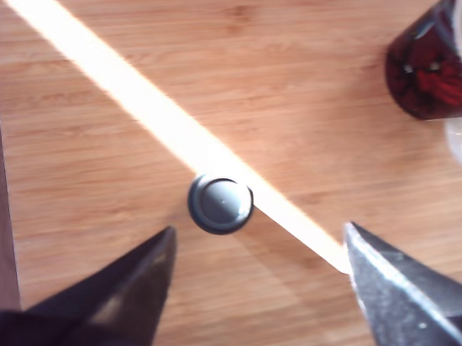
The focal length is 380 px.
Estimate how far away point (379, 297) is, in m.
0.105
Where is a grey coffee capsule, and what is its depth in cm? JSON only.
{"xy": [220, 204], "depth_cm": 20.1}
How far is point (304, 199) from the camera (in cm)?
25.2
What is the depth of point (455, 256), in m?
0.266
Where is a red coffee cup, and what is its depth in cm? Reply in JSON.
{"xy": [451, 48], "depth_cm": 19.7}
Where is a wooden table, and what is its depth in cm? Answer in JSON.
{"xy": [308, 73], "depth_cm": 25.8}
